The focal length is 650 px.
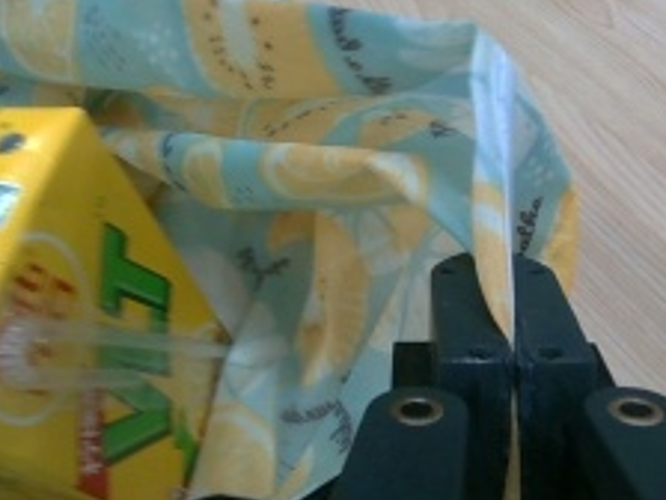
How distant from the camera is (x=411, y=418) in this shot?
0.072m

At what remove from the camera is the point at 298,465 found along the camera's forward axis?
7.25 inches

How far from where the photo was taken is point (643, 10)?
285 mm

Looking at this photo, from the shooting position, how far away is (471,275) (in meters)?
0.105

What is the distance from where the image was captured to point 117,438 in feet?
0.497

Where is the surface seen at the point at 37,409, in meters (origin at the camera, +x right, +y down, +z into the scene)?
(-0.053, 0.029, 0.126)

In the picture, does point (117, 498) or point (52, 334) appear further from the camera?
point (117, 498)

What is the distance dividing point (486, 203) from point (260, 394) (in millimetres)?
116

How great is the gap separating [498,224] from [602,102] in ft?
0.617

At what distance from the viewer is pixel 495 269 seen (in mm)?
93

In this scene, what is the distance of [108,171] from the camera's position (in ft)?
0.481

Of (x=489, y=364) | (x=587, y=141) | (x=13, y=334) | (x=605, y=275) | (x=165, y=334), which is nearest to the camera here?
(x=489, y=364)

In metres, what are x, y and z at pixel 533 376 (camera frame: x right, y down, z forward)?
(0.024, 0.015, 0.076)

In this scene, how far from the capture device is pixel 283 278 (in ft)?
0.666

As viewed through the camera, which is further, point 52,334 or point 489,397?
point 52,334

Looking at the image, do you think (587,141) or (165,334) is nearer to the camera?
(165,334)

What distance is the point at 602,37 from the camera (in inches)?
10.97

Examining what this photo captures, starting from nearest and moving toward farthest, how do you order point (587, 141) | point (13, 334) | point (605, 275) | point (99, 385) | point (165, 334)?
1. point (13, 334)
2. point (99, 385)
3. point (165, 334)
4. point (605, 275)
5. point (587, 141)

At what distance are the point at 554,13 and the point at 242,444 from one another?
23.4 centimetres

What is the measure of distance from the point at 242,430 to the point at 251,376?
16 millimetres

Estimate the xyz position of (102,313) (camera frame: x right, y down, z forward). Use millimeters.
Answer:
(-48, 14, 145)
